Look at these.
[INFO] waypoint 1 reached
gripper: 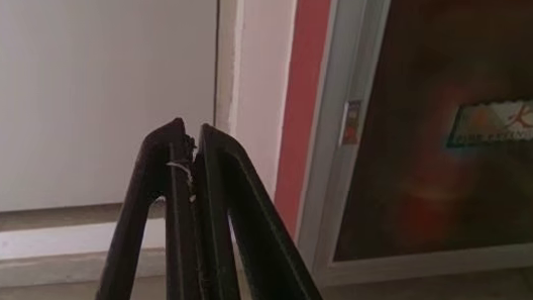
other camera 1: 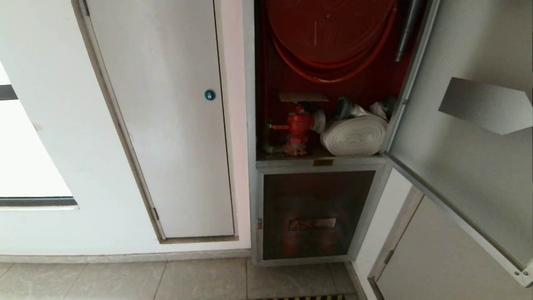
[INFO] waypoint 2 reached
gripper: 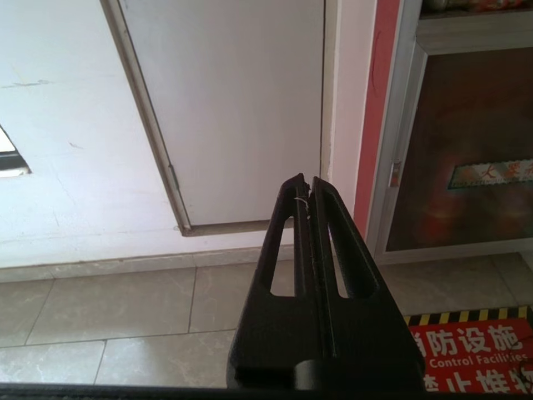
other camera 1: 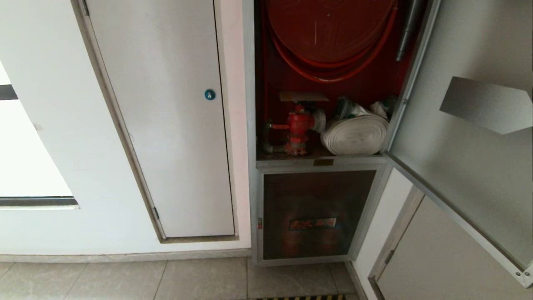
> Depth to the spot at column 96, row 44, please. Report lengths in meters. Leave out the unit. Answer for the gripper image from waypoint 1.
1.112
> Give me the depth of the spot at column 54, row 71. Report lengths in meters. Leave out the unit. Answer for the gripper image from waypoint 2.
0.973
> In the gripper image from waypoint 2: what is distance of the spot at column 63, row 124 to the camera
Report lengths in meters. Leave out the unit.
1.078
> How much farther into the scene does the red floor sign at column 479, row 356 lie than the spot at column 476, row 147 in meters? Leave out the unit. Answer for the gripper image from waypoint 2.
0.210
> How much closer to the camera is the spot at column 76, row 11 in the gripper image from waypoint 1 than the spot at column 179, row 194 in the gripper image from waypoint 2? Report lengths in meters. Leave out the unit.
0.240
